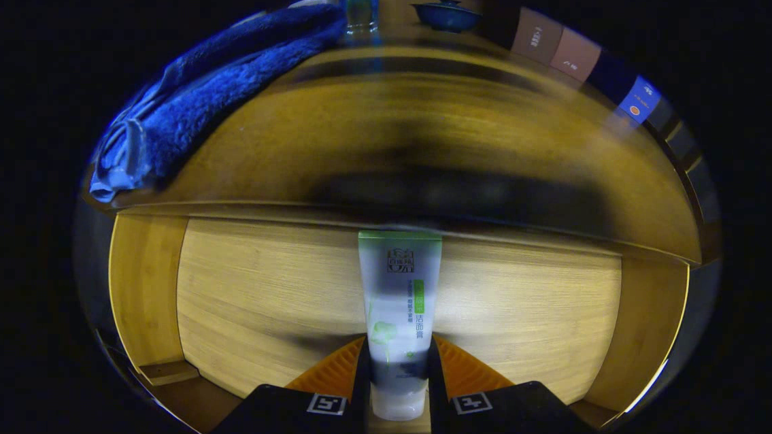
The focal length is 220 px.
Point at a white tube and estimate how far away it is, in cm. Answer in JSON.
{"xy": [400, 254], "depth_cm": 10.0}
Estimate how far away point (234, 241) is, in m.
0.153
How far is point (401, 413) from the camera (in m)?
0.108
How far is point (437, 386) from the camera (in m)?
0.081
